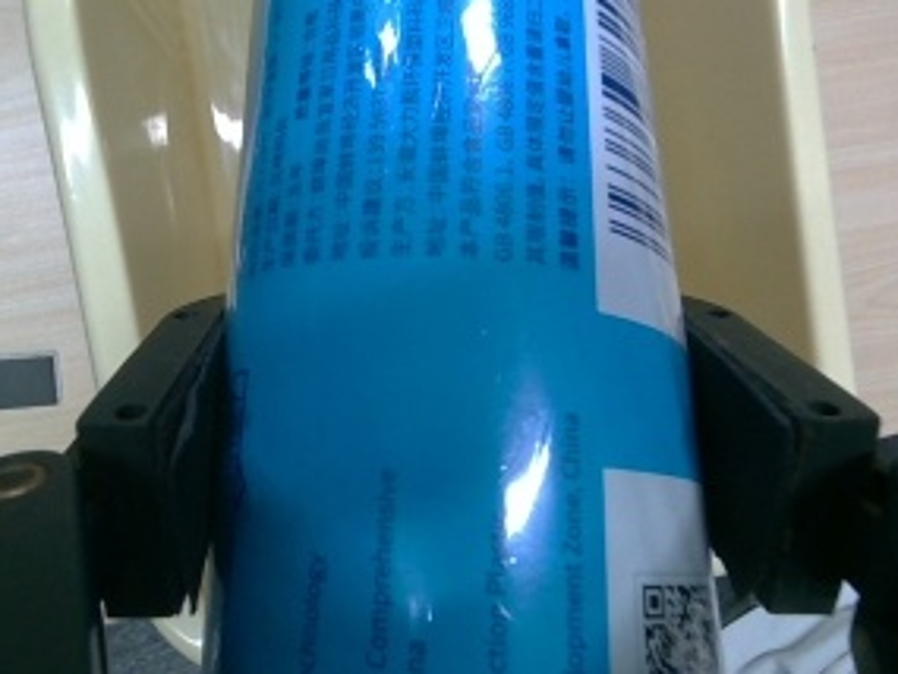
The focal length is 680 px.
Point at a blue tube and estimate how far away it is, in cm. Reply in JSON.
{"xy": [464, 533], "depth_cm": 6.3}
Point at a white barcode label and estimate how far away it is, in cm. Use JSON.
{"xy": [634, 262], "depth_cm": 7.6}
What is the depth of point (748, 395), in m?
0.075
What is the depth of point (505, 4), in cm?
7.8
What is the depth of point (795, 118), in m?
0.154
